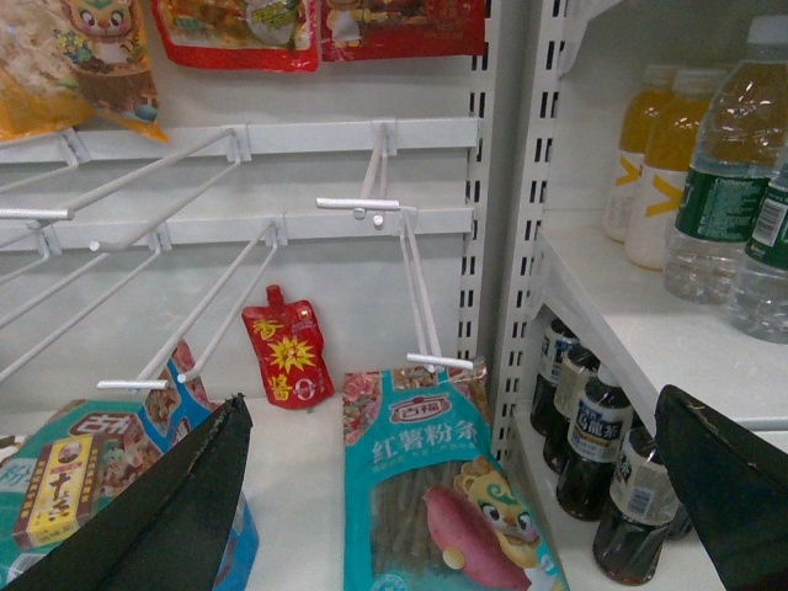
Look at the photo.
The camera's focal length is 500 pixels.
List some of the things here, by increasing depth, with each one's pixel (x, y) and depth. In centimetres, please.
- teal snack bag: [129, 436], 34.5 cm
- clear plastic water bottle: [741, 134], 37.0 cm
- orange snack bag: [64, 63], 42.7 cm
- red snack pouch: [259, 35], 44.4 cm
- orange juice bottle: [669, 150], 44.5 cm
- red snack pouch: [352, 30], 44.8 cm
- dark beverage bottle: [642, 505], 45.5 cm
- orange juice bottle: [656, 81], 47.7 cm
- teal snack bag: [430, 506], 48.2 cm
- white metal display hook: [69, 145], 49.3 cm
- dark beverage bottle: [600, 424], 51.0 cm
- white metal display hook: [48, 245], 54.4 cm
- dark beverage bottle: [579, 363], 56.6 cm
- dark beverage bottle: [558, 340], 63.1 cm
- red snack bag: [287, 342], 64.8 cm

